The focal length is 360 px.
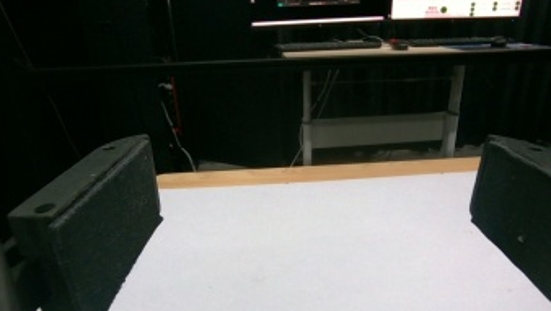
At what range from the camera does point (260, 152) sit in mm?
2240

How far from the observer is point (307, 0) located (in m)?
1.629

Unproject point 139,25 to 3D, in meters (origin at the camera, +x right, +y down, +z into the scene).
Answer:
(-0.528, -0.507, 1.409)

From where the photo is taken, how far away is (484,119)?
241.0 centimetres

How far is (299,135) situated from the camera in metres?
2.180

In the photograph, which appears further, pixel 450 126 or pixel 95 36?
pixel 450 126

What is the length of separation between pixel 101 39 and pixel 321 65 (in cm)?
82.0

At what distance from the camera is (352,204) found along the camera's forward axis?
1.282 ft

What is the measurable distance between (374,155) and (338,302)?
2118mm

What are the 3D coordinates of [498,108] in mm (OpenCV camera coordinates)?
(1537, -327, 2384)

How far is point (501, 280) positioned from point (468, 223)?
8.5 centimetres

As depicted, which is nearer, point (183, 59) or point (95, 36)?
point (95, 36)

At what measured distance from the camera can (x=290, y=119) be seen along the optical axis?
7.149 ft

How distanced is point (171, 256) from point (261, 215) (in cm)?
10.2

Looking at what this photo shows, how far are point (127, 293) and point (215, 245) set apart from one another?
0.085m

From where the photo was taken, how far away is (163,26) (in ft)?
6.629

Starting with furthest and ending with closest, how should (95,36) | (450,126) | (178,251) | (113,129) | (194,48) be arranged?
(194,48) → (450,126) → (113,129) → (95,36) → (178,251)

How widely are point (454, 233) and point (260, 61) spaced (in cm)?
88.3

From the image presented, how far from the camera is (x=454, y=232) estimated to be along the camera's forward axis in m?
0.327

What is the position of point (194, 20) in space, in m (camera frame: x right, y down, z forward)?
(-0.446, -0.751, 2.003)

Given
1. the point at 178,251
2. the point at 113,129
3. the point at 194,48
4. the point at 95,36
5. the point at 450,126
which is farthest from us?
the point at 194,48

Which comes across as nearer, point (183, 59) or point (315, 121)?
point (315, 121)

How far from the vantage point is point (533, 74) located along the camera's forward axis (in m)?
2.307
